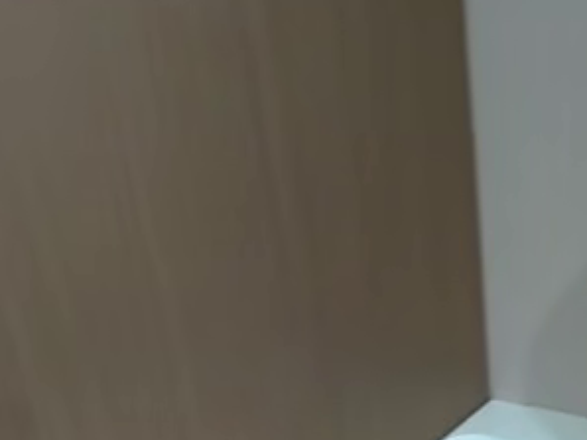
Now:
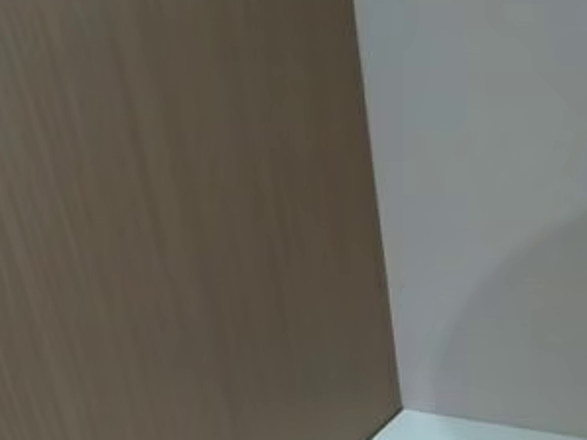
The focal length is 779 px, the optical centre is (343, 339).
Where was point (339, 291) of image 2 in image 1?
[436, 276]
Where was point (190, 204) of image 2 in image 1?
[301, 181]
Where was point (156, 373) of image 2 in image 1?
[262, 341]
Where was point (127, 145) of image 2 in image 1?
[247, 121]
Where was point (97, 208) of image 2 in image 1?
[217, 179]
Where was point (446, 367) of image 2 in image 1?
[537, 358]
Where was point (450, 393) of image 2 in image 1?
[540, 384]
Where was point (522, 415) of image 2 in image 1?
out of view
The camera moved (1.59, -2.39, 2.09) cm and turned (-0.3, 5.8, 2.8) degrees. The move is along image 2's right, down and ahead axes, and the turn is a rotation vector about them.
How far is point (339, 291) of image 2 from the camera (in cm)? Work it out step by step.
In image 1: (436, 276)
Lens distortion: small
With the camera's turn undone = (436, 276) rotated by (0.3, -5.8, -2.8) degrees = (354, 270)
Disparity in y = 270 − 291 = -21 px
Pixels from centre = 270 − 339 = -69 px
Depth = (focal length × move down − pixels from centre × move ahead) ÷ disparity = (779 × (-2.39) − (-69) × 2.09) ÷ (-21) = (-1861.81 − (-144.21)) ÷ (-21) = -1717.6 ÷ (-21) = 81.8 cm
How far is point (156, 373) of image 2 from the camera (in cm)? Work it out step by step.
In image 1: (262, 341)
Lens distortion: small
With the camera's turn undone = (262, 341) rotated by (0.3, -5.8, -2.8) degrees = (181, 343)
Disparity in y = 343 − 373 = -30 px
Pixels from centre = 343 − 339 = 4 px
Depth = (focal length × move down − pixels from centre × move ahead) ÷ disparity = (779 × (-2.39) − 4 × 2.09) ÷ (-30) = (-1861.81 − 8.36) ÷ (-30) = -1870.17 ÷ (-30) = 62.3 cm
